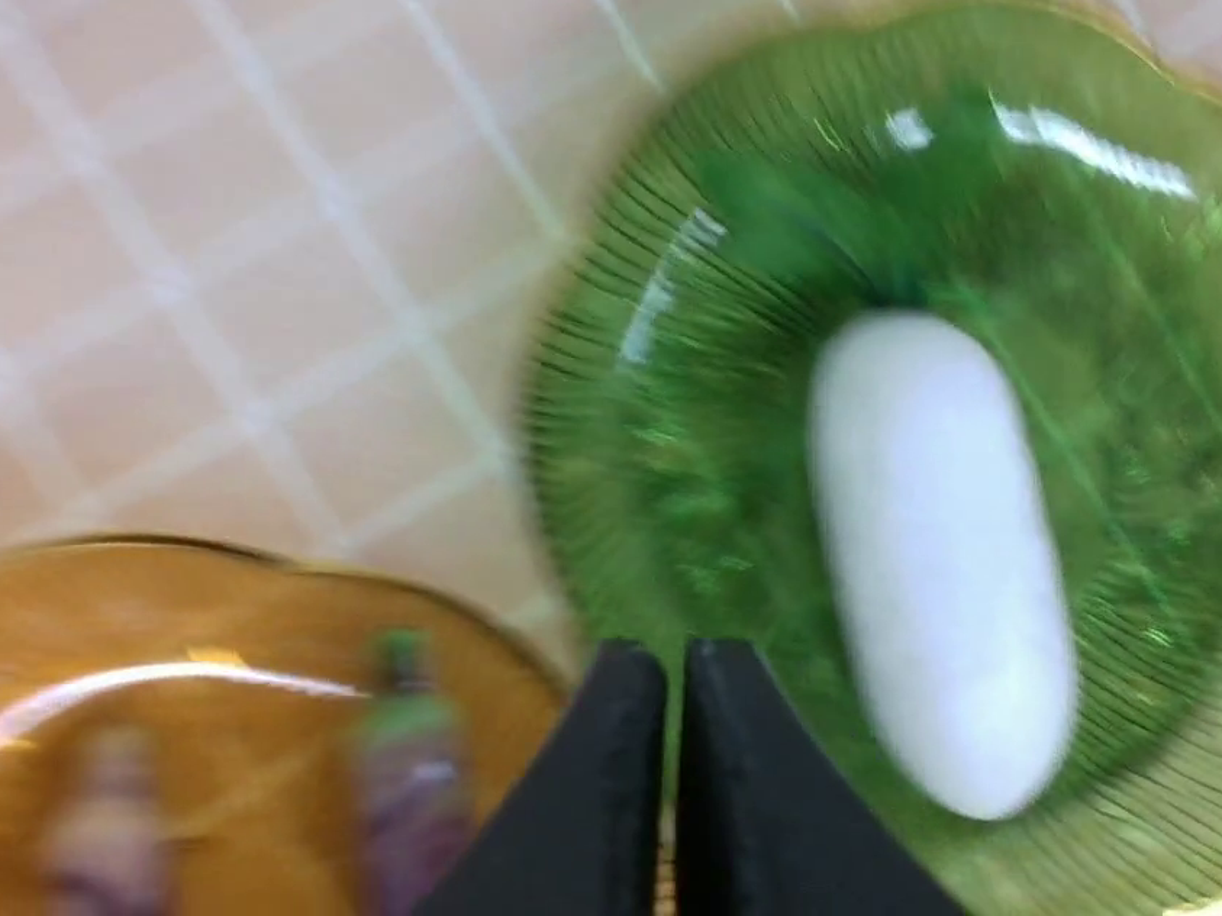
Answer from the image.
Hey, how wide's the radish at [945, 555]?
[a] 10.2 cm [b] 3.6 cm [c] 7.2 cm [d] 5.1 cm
d

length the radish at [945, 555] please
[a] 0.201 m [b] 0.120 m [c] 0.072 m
b

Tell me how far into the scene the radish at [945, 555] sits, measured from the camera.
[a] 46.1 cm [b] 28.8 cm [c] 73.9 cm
b

